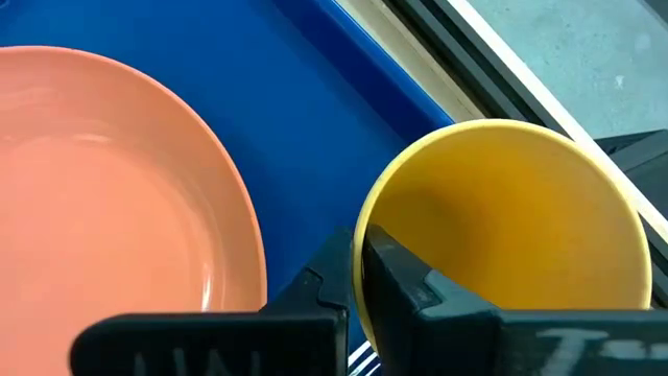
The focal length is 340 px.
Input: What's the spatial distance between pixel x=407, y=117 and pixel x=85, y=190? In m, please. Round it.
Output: 0.20 m.
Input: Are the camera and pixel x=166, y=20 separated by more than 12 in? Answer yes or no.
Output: No.
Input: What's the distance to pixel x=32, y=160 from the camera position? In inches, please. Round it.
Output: 8 in.
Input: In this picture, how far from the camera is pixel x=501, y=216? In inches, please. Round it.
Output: 5 in.
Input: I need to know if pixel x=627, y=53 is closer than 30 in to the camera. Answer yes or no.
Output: No.
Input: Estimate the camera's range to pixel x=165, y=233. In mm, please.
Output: 199 mm.
